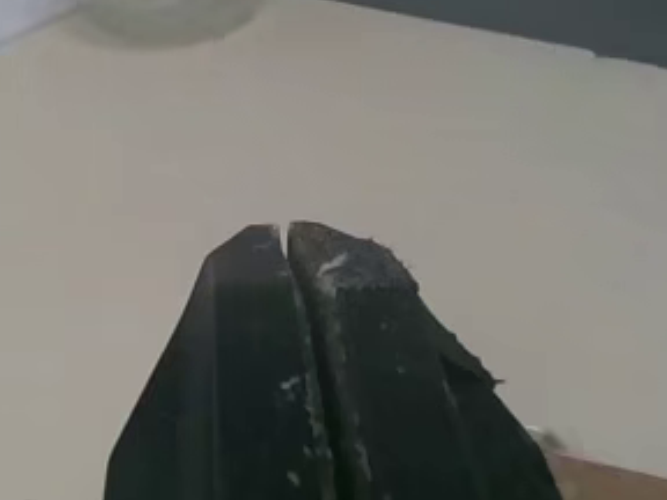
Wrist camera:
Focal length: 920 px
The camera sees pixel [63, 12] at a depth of 0.738 m.
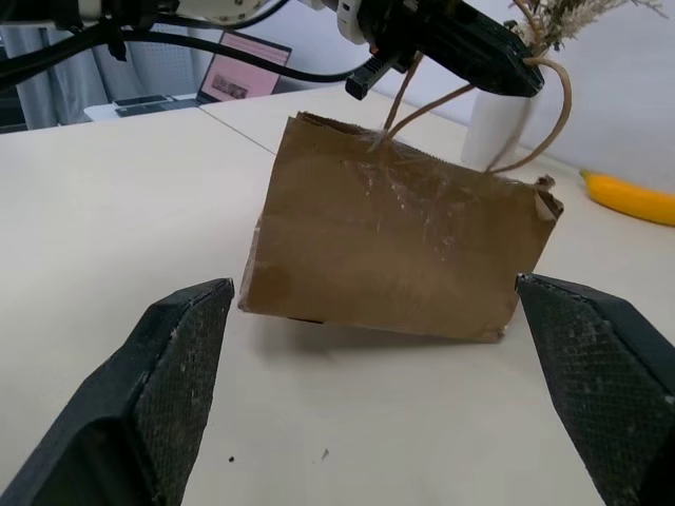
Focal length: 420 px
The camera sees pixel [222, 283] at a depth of 0.095 m.
